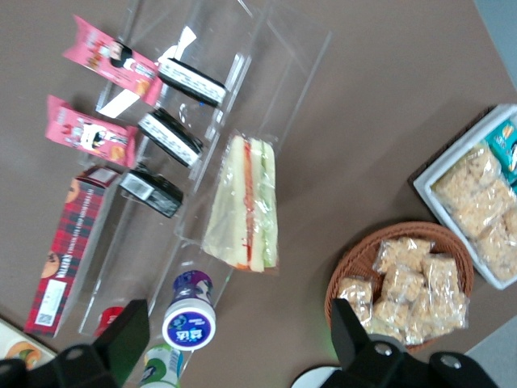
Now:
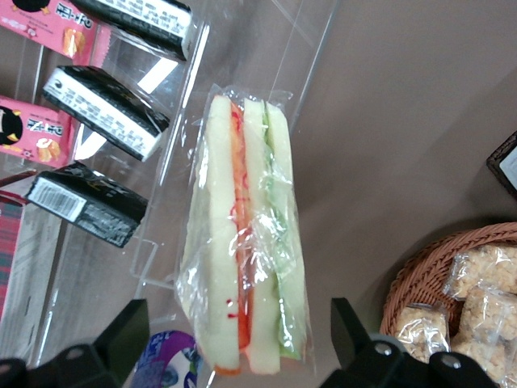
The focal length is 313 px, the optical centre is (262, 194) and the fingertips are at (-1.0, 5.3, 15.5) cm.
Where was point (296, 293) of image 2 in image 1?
[273, 239]
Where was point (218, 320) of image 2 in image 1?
[238, 246]
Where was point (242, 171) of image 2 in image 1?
[249, 179]
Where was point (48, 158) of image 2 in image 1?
[115, 158]
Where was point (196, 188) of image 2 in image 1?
[221, 187]
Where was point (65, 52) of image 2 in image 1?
[137, 93]
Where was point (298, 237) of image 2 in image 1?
[276, 215]
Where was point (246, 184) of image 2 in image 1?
[251, 186]
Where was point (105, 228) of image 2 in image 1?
[162, 205]
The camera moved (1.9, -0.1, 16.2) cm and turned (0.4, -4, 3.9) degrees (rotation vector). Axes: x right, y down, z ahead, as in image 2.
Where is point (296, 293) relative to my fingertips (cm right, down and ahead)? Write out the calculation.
In image 1: (273, 239)
Lens distortion: small
Corrected for the turn = (273, 239) rotated by (-0.4, 4, -3.9) degrees = (298, 240)
Disparity in y = 240 - 293 = -53 px
Pixels from centre = 240 - 194 = 46 px
Depth = (focal length * move down - pixels from centre * move ahead) / disparity = (313 * (-0.1) - 46 * 16.2) / (-53) = (-31.3 - 745.2) / (-53) = -776.5 / (-53) = 14.7 cm
Right of the camera = (x - centre x) * depth / focal length = (296 - 262) * 14.7 / 313 = 1.6 cm
Down from the camera = (y - centre y) * depth / focal length = (293 - 194) * 14.7 / 313 = 4.6 cm
Offset = (right, down, depth) - fingertips = (1.6, 4.6, 14.7) - (-1.0, 5.3, 15.5) = (2.6, -0.7, -0.8) cm
Is that point where the fingertips would close? maybe
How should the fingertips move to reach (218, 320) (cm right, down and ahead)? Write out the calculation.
In image 1: (238, 246)
Lens distortion: small
Corrected for the turn = (238, 246) rotated by (-0.4, 4, -3.9) degrees = (264, 249)
Disparity in y = 249 - 320 = -71 px
Pixels from centre = 249 - 194 = 55 px
Depth = (focal length * move down - pixels from centre * move ahead) / disparity = (313 * (-0.1) - 55 * 16.2) / (-71) = (-31.3 - 891) / (-71) = -922.3 / (-71) = 13.0 cm
Right of the camera = (x - centre x) * depth / focal length = (218 - 262) * 13.0 / 313 = -1.8 cm
Down from the camera = (y - centre y) * depth / focal length = (320 - 194) * 13.0 / 313 = 5.2 cm
Offset = (right, down, depth) - fingertips = (-1.8, 5.2, 13.0) - (-1.0, 5.3, 15.5) = (-0.8, -0.1, -2.5) cm
Is that point where the fingertips would close? yes
